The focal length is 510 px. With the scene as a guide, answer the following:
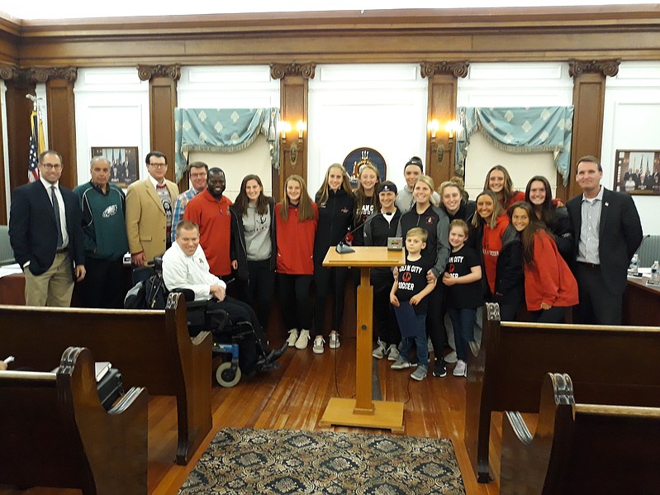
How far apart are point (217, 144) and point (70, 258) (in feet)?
13.0

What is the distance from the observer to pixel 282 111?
786cm

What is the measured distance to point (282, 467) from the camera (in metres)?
2.70

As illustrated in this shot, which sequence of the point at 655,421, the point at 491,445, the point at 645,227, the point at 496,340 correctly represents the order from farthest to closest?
1. the point at 645,227
2. the point at 491,445
3. the point at 496,340
4. the point at 655,421

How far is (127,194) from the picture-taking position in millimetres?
4780

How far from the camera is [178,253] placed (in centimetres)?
371

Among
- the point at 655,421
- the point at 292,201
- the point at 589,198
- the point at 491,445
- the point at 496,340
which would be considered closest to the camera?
the point at 655,421

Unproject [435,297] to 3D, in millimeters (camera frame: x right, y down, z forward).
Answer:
(849, 398, 4075)

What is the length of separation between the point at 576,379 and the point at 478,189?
5865 millimetres

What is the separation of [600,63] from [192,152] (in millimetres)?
6270

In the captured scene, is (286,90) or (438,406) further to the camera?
(286,90)

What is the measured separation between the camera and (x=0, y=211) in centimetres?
835

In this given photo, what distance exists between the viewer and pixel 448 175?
7.82 m

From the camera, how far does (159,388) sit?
2.71 metres

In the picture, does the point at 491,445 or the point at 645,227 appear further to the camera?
the point at 645,227

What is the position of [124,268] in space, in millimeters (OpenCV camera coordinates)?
(-1960, 197, 4834)

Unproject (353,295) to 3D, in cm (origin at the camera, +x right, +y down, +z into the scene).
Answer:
(22, 46, 489)

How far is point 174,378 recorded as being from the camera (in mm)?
2704

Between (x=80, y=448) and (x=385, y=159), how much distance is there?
677cm

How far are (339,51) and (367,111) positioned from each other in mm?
1001

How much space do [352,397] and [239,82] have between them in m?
5.88

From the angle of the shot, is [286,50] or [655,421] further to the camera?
[286,50]

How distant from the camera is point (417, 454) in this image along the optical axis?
287 cm
